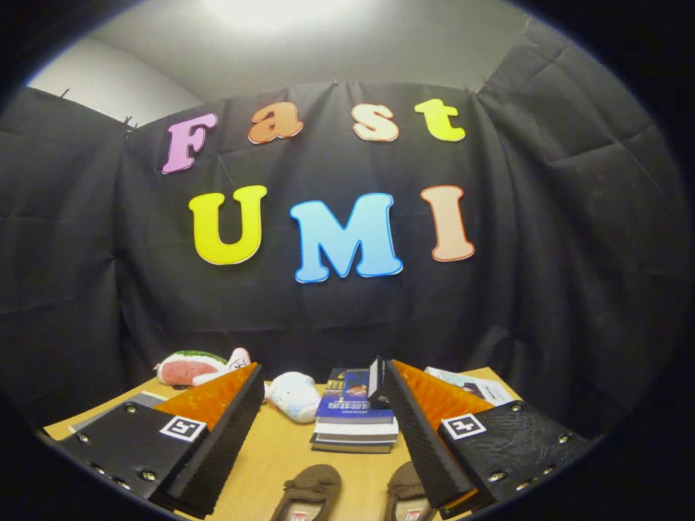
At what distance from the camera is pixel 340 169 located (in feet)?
2.921

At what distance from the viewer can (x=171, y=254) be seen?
85.4cm

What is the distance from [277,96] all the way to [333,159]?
0.537 metres

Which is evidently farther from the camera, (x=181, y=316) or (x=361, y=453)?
(x=181, y=316)

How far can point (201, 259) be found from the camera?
862 mm

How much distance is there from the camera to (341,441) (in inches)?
14.32

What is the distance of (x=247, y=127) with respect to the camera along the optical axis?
36.11 inches

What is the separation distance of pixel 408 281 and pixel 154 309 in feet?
3.389

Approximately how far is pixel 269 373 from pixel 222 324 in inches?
10.91

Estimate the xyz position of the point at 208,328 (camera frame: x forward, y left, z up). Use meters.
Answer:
(0.834, 0.530, -0.300)

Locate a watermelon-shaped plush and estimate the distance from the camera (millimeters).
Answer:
(191, 367), 590 millimeters

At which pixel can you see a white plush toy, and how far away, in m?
(294, 396), 0.494 m

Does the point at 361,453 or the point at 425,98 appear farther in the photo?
the point at 425,98

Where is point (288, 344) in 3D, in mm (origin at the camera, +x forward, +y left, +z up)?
(832, 204, -341)

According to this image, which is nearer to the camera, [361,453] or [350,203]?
[361,453]

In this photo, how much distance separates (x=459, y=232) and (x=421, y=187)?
23.4 centimetres

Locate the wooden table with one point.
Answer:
(279, 457)

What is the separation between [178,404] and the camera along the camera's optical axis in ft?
0.252

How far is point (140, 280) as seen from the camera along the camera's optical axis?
0.826m

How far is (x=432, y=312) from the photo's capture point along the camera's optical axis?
2.766 feet
